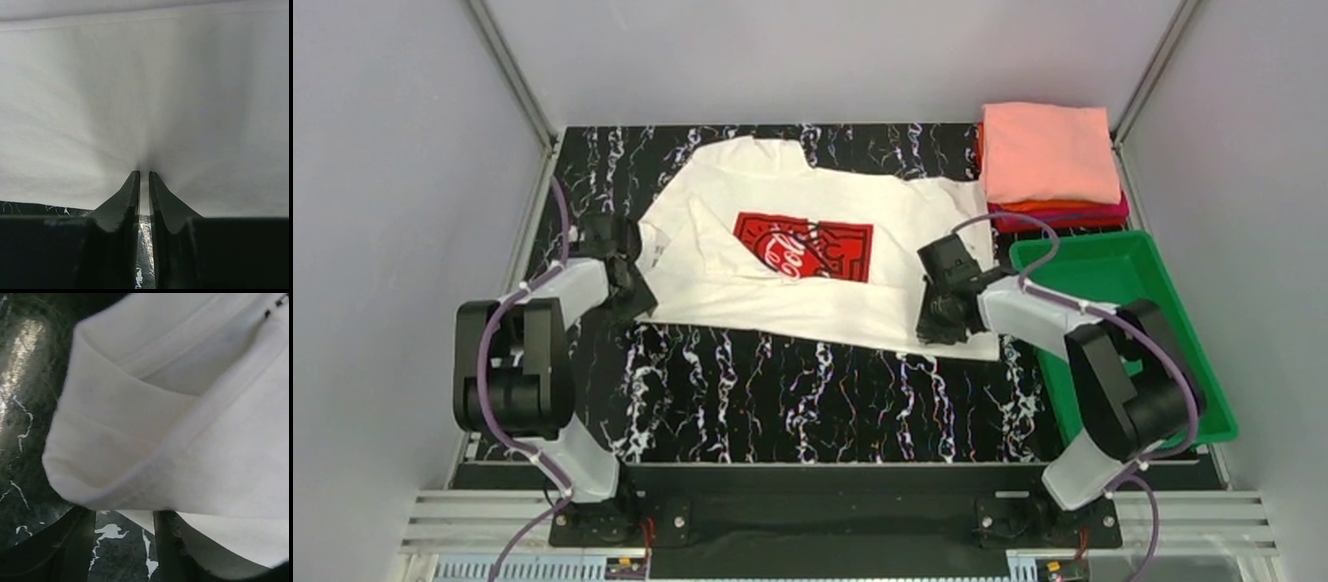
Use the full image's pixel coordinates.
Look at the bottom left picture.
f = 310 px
the pale glare at (x=2, y=404) offset from gripper (L/R)	left: 0.049 m
